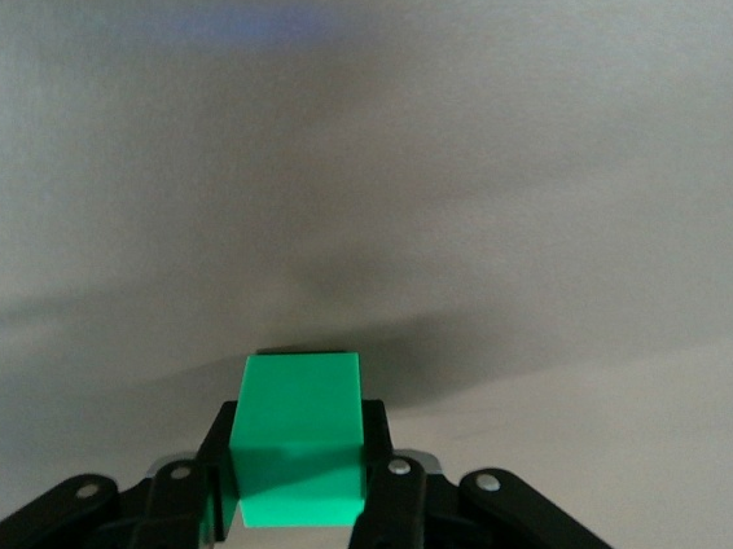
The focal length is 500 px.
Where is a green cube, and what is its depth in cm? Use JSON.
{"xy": [299, 438], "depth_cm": 13.0}
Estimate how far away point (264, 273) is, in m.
0.150
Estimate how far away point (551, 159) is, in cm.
13.3
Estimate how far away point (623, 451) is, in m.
0.185
